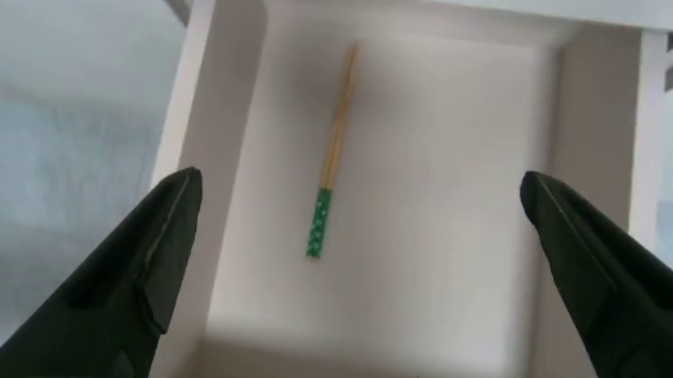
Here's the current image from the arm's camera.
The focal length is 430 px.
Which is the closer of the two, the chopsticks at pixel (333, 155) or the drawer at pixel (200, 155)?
The drawer is closer.
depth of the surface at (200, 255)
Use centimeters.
40.2cm, roughly.
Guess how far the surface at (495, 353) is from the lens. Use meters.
The surface at (495, 353) sits about 0.420m away.
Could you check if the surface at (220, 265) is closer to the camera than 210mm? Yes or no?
No
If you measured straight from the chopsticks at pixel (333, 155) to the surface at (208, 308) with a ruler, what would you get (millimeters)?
Best guess: 208mm.
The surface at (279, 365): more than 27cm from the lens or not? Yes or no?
Yes
